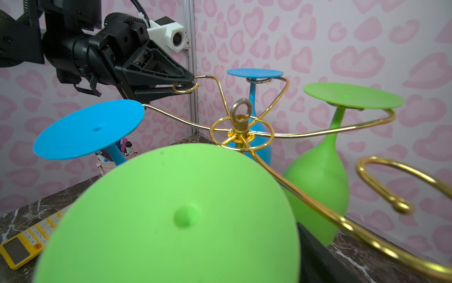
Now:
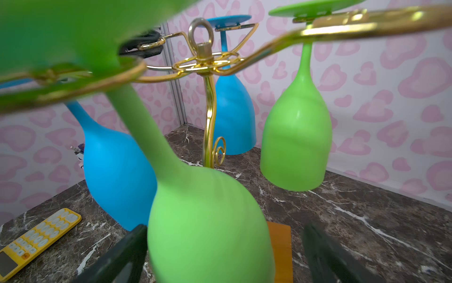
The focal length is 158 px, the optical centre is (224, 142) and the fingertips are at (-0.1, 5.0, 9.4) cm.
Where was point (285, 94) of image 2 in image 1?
[307, 158]
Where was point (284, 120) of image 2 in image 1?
[306, 181]
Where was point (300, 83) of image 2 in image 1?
[324, 157]
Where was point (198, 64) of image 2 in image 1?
[234, 135]
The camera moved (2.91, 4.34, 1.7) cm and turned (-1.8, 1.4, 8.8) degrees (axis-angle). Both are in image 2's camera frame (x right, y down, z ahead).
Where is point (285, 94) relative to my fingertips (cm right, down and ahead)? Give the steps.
Match in image 1: (307, 158)
Lens distortion: small, but non-square pixels can throw off triangulation
Estimated depth ≈ 19.0 cm
Right of the camera ≈ 7.3 cm
Down from the camera ≈ -5.4 cm
From the fingertips = (right, down, depth) − fingertips = (7.3, -5.4, 19.0) − (-0.1, 5.0, 9.4) = (7.4, -10.4, 9.6) cm
Between the fingers? no
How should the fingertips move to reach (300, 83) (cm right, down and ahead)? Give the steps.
Match in image 1: (324, 157)
Lens distortion: small, but non-square pixels can throw off triangulation
Estimated depth ≈ 17.3 cm
Right of the camera ≈ 8.3 cm
Down from the camera ≈ -6.0 cm
From the fingertips = (right, down, depth) − fingertips = (8.3, -6.0, 17.3) − (-0.1, 5.0, 9.4) = (8.4, -11.0, 7.9) cm
Between the fingers? no
